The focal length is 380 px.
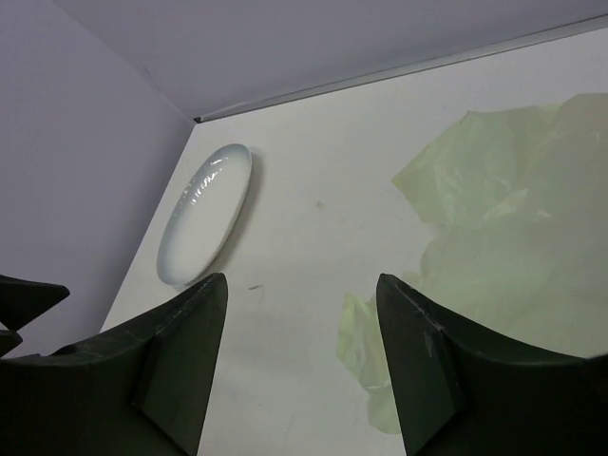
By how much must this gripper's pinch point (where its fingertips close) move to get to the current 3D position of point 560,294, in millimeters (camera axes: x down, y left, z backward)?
(46, -256, -215)

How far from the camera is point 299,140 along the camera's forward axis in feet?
2.332

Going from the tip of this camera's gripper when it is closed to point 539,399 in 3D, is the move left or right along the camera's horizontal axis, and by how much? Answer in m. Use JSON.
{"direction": "right", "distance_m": 0.032}

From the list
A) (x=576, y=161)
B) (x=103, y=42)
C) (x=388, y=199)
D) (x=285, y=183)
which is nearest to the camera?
(x=576, y=161)

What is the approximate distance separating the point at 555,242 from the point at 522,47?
1.010ft

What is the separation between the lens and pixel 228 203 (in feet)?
2.389

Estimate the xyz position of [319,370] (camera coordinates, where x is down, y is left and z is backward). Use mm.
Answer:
(183, -24, -475)

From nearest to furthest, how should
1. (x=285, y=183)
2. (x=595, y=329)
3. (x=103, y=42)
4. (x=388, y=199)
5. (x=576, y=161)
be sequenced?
(x=595, y=329) → (x=576, y=161) → (x=388, y=199) → (x=285, y=183) → (x=103, y=42)

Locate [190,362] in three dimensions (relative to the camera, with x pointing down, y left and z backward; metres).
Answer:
(0.037, 0.030, -0.100)

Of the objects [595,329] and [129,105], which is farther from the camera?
[129,105]

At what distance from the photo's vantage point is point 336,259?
53.8cm

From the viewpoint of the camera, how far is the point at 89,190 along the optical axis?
823 mm

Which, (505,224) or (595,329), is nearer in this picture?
(595,329)

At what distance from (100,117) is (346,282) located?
68.9 cm

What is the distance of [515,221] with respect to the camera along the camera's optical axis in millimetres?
419

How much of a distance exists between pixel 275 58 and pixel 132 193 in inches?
18.43

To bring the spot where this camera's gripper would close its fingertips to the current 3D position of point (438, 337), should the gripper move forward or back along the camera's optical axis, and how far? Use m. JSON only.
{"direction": "back", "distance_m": 0.069}

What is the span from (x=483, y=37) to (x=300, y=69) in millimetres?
329

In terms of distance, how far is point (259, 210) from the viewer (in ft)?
2.236

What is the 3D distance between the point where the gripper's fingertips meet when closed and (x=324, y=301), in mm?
379

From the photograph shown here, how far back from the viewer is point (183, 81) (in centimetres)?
88.2

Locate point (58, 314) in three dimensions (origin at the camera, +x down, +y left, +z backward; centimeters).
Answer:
(18.6, 50.8, -77.7)

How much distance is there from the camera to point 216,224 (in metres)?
0.721

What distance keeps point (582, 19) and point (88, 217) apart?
0.939 m

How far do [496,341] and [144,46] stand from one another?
36.10 inches

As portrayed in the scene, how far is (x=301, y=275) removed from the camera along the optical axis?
0.561m
